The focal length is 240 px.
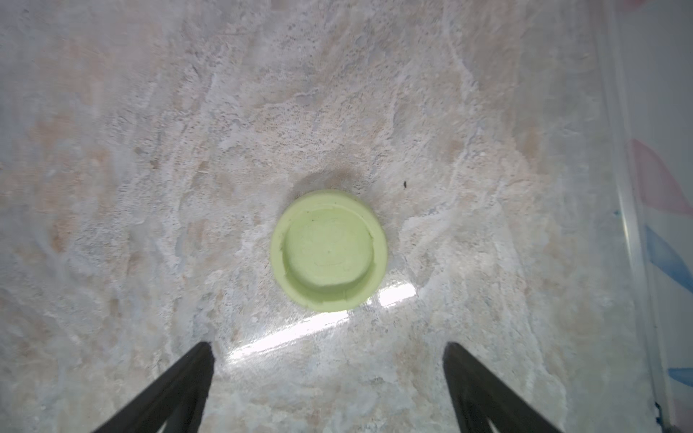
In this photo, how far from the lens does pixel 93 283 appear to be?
0.628 ft

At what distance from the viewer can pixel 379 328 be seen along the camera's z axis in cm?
19.3

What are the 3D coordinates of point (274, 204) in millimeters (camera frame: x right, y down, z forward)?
(-40, -8, 172)

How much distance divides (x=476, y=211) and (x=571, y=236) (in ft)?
0.230

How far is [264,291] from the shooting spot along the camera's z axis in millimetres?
188

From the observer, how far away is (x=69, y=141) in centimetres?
16.7

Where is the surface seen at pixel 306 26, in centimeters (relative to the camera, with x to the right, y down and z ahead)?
(-1.5, -10.8, 14.7)

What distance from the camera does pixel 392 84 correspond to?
0.152 meters

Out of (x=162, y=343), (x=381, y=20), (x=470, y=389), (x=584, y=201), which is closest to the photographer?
(x=470, y=389)

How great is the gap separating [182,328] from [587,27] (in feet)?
1.105

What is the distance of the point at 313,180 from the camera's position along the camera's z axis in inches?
6.59

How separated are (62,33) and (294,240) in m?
0.190

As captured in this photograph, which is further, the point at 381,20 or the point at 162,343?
the point at 162,343

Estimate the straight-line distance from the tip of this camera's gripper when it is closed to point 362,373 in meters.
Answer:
0.131

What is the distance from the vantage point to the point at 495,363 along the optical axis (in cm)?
19.5

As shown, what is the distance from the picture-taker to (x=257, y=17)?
0.147 metres

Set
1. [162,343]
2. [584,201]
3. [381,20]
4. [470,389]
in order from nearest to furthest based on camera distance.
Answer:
[470,389]
[381,20]
[584,201]
[162,343]

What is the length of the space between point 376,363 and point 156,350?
0.183 metres

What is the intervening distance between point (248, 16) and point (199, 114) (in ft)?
0.210

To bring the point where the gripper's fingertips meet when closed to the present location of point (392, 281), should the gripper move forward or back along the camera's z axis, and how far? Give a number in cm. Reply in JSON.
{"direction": "forward", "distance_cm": 8.8}

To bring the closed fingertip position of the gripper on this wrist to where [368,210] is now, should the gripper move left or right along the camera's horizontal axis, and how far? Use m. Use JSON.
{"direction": "right", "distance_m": 0.023}

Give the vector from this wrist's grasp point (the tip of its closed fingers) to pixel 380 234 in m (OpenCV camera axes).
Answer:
(0.031, -0.040, 0.063)

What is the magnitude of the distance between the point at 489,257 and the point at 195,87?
0.230 meters

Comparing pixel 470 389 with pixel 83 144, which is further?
pixel 83 144

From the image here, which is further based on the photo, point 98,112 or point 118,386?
point 118,386

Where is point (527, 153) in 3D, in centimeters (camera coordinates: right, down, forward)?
(13.0, -3.9, 16.0)

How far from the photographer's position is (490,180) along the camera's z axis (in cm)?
16.5
